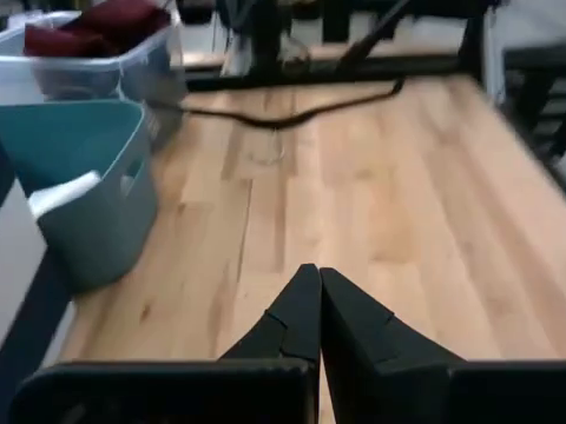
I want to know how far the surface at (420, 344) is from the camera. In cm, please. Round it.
6 cm
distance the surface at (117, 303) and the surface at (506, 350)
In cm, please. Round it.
40 cm
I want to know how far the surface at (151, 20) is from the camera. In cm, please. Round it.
54 cm
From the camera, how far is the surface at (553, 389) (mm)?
35 mm
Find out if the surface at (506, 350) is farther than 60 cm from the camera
nope
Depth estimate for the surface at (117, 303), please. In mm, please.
410 mm
